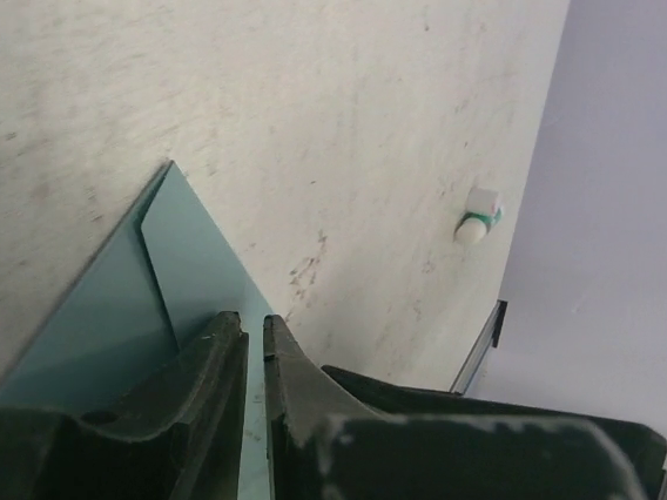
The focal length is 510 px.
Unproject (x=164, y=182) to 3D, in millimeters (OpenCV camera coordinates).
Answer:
(-39, -16, 115)

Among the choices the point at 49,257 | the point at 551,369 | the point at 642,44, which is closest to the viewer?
the point at 49,257

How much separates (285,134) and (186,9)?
5.4 centimetres

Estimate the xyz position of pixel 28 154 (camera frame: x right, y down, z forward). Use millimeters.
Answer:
(-54, -17, 84)

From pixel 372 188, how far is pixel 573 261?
0.61m

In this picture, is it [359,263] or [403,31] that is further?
[359,263]

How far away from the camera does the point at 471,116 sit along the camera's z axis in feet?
1.13

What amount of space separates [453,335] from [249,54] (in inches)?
17.22

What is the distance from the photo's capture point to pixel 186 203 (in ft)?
0.41

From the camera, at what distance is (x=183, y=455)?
0.06 meters

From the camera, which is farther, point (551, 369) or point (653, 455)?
point (551, 369)

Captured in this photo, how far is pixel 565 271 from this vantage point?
0.76 metres

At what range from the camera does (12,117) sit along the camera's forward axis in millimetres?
80

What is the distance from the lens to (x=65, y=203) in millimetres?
93

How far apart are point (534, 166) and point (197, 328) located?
65.9 centimetres

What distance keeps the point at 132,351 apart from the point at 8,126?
0.206 ft

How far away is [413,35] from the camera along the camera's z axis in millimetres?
225

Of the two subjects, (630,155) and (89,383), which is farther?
(630,155)

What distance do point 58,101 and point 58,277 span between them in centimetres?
3.4

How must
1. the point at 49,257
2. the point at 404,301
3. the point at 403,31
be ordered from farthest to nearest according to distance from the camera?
the point at 404,301 → the point at 403,31 → the point at 49,257

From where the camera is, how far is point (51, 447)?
0.03m

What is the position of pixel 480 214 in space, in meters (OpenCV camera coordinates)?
(0.112, -0.027, 0.410)

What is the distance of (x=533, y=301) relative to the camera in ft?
2.65
